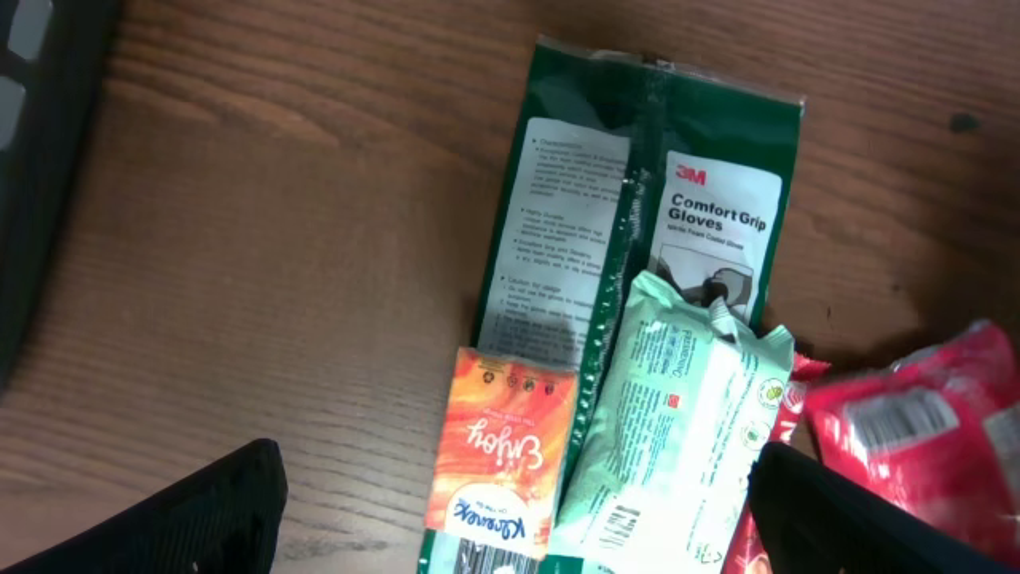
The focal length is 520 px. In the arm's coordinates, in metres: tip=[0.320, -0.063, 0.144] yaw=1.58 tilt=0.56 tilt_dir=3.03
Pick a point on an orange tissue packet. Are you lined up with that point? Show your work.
Orange tissue packet: pixel (504, 437)
Going straight down, the gripper lands at: (490, 400)
Gap right in the picture ~ 0.006 m
Gap up in the picture ~ -0.014 m
Picture right, in the arm's axes = (cos(yaw), sin(yaw)) = (cos(1.58), sin(1.58)) = (-0.009, 1.000)
Picture up, in the arm's axes = (-sin(yaw), cos(yaw)) = (-1.000, -0.009)
Move = gap right * picture right + gap up * picture up = 0.006 * (-0.009, 1.000) + (-0.014) * (-1.000, -0.009) = (0.014, 0.006) m
Goal = tip + move = (0.320, -0.063) + (0.014, 0.006) = (0.334, -0.057) m
Length of the move = sqrt(0.014**2 + 0.006**2) = 0.015 m
Lined up (within 0.02 m)? 0.015 < 0.02, so yes
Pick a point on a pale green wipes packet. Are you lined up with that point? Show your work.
Pale green wipes packet: pixel (698, 375)
Going straight down, the gripper lands at: (490, 400)
Gap right in the picture ~ 0.085 m
Gap up in the picture ~ 0.009 m
Picture right, in the arm's axes = (cos(yaw), sin(yaw)) = (cos(1.58), sin(1.58)) = (-0.009, 1.000)
Picture up, in the arm's axes = (-sin(yaw), cos(yaw)) = (-1.000, -0.009)
Move = gap right * picture right + gap up * picture up = 0.085 * (-0.009, 1.000) + 0.009 * (-1.000, -0.009) = (-0.010, 0.085) m
Goal = tip + move = (0.320, -0.063) + (-0.010, 0.085) = (0.310, 0.022) m
Length of the move = sqrt((-0.010)**2 + 0.085**2) = 0.086 m
Lined up (within 0.02 m)? 0.086 >= 0.02, so no
